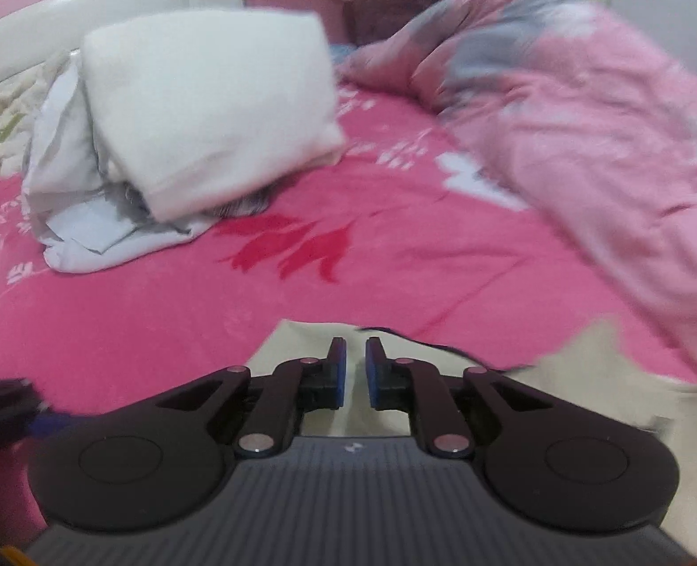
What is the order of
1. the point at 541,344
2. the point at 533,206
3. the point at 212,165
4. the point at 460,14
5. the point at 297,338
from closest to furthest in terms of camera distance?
1. the point at 297,338
2. the point at 541,344
3. the point at 212,165
4. the point at 533,206
5. the point at 460,14

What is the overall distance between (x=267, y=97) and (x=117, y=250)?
0.206 m

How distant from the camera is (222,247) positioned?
0.885ft

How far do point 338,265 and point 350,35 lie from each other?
3.565 ft

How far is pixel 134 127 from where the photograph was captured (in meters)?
0.218

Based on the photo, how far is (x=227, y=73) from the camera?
26.1cm

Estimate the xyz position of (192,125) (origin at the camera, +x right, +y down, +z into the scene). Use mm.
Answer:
(-138, -137, 244)

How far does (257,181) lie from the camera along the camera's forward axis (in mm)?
294

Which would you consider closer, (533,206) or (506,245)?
(506,245)

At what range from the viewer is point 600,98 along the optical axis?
34.8 cm

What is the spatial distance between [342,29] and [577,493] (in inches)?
53.46

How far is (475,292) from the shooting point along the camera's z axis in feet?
0.788

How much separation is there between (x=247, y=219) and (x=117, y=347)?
0.175 metres

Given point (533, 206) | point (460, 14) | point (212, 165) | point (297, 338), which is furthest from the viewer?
point (460, 14)

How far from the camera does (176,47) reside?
232 mm

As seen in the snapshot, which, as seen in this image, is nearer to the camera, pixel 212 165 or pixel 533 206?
pixel 212 165

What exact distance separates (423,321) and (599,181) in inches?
11.06

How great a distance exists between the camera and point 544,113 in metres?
0.374

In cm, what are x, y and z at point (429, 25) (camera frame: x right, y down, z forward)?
(17.6, -56.5, 54.9)

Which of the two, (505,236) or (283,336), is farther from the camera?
(505,236)

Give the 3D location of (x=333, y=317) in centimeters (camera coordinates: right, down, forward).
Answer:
(-1.0, 2.3, 21.9)

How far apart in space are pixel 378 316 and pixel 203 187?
0.606ft

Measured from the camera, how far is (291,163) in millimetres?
320
